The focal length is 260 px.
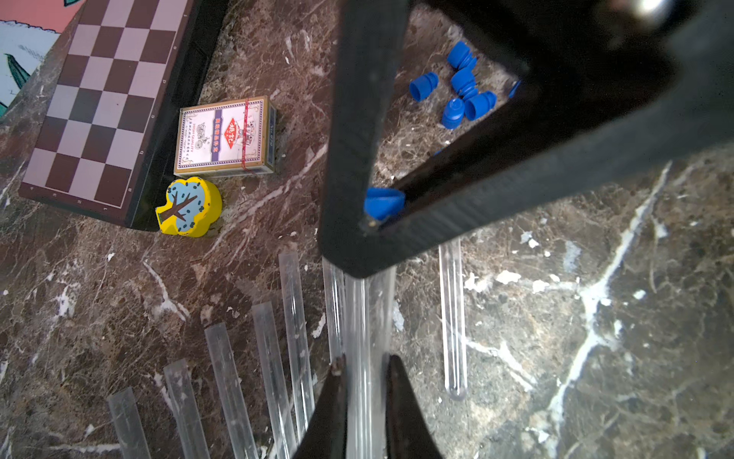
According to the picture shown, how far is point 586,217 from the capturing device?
0.177 m

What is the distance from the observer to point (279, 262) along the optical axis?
0.215 m

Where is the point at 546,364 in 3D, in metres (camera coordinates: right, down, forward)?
(0.122, 0.087, 0.169)

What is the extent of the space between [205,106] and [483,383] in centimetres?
30.6

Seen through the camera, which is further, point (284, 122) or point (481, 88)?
point (284, 122)

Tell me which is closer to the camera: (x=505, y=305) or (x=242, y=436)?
(x=505, y=305)

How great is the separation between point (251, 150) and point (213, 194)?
0.171ft

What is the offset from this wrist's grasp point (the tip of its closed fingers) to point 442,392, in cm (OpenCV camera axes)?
(5.6, 6.0, 8.3)

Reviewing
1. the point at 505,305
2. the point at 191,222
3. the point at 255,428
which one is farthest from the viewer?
the point at 191,222

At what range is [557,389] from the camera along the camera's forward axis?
166 mm

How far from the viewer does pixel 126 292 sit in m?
0.241

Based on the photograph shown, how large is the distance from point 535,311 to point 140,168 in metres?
0.330

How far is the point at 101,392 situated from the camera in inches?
9.08

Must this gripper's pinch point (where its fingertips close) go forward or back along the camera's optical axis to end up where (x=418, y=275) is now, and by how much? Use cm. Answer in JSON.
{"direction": "forward", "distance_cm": 9.7}

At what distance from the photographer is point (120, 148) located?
230mm

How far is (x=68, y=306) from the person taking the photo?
0.827 ft

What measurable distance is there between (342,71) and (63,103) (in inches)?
14.56

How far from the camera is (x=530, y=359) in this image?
0.562 ft

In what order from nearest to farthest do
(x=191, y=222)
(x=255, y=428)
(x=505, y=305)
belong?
(x=505, y=305)
(x=255, y=428)
(x=191, y=222)

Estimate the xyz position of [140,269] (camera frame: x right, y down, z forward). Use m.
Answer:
(-0.207, 0.041, 0.242)

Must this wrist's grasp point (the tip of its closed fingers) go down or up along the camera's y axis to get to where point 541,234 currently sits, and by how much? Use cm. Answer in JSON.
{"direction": "up", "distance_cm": 4.3}

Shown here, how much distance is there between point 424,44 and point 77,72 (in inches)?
13.40

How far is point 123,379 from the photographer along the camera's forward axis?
0.749 feet

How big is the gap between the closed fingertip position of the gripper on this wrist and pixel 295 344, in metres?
0.124

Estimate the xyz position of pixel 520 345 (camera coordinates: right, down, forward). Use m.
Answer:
(0.108, 0.077, 0.174)

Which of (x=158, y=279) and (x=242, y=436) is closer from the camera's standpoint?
(x=242, y=436)

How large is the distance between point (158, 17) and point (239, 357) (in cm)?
30.4
